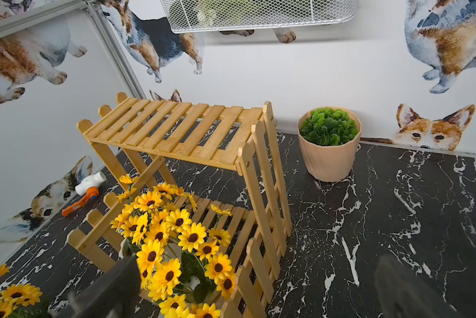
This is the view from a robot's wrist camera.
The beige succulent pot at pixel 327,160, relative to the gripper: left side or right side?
right
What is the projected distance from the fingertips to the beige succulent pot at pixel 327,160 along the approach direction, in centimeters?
~37.3 centimeters
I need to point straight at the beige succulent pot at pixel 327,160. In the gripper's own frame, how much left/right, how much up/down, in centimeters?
right by 14.4 centimeters; down by 19.8 centimeters
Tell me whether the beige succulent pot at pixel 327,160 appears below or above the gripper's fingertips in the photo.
above
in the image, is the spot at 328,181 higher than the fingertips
yes
